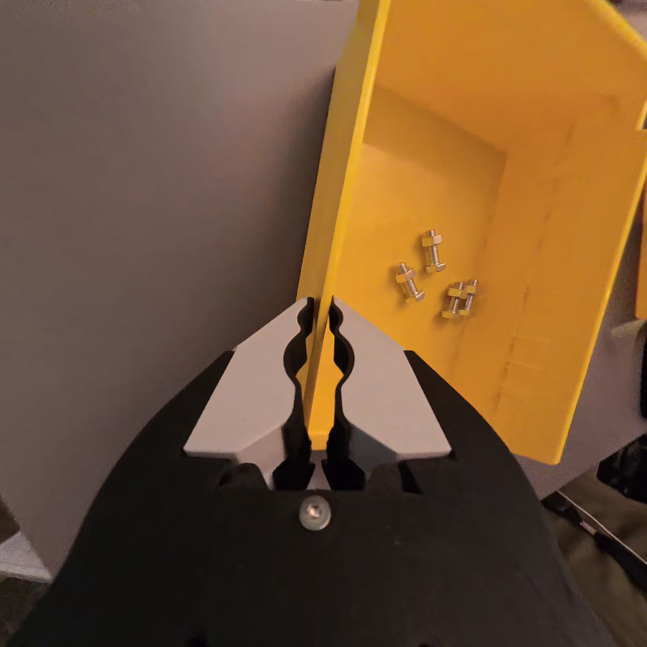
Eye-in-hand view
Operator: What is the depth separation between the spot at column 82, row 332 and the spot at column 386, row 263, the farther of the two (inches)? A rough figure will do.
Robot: 2 in
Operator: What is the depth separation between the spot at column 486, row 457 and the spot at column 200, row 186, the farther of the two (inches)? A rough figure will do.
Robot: 5 in
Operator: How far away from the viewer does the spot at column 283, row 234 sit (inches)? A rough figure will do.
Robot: 8 in
